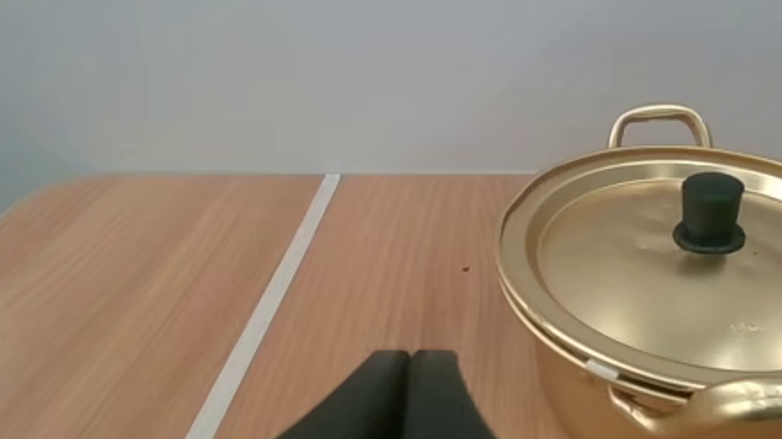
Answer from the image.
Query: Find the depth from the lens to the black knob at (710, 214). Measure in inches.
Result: Roughly 10.2 inches.
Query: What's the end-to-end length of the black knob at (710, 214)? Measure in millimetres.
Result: Roughly 31 millimetres.
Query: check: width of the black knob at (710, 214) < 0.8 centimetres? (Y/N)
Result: N.
